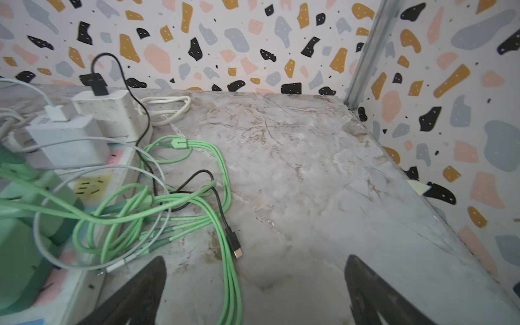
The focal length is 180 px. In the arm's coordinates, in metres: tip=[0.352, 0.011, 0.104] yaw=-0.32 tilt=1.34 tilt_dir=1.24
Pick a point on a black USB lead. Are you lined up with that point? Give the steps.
Black USB lead: pixel (233, 245)
Spot straight below the gripper: (249, 314)
Error right in the picture ~ -0.018 m
Error up in the picture ~ 0.049 m
Picture right, in the arm's axes = (cos(yaw), sin(yaw)) = (cos(-0.32), sin(-0.32)) = (0.949, -0.315)
Picture up, in the arm's axes = (-sin(yaw), cos(yaw)) = (0.315, 0.949)
Move = error right * picture right + error up * picture up = -0.018 * (0.949, -0.315) + 0.049 * (0.315, 0.949) = (-0.002, 0.052) m
New position = tip + move = (0.352, 0.011) + (-0.002, 0.052) = (0.350, 0.063) m
Length of the move = sqrt((-0.002)**2 + 0.052**2) = 0.052 m
Lined up (within 0.02 m)? 0.052 >= 0.02, so no
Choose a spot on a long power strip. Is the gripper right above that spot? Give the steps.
Long power strip: pixel (93, 185)
Spot straight below the gripper: (249, 314)
Error right in the picture ~ -0.170 m
Error up in the picture ~ 0.091 m
Picture right, in the arm's axes = (cos(yaw), sin(yaw)) = (cos(-0.32), sin(-0.32)) = (0.949, -0.315)
Picture up, in the arm's axes = (-sin(yaw), cos(yaw)) = (0.315, 0.949)
Move = error right * picture right + error up * picture up = -0.170 * (0.949, -0.315) + 0.091 * (0.315, 0.949) = (-0.133, 0.140) m
New position = tip + move = (0.352, 0.011) + (-0.133, 0.140) = (0.219, 0.151) m
Length of the move = sqrt((-0.133)**2 + 0.140**2) = 0.193 m
Lined up (within 0.02 m)? 0.193 >= 0.02, so no
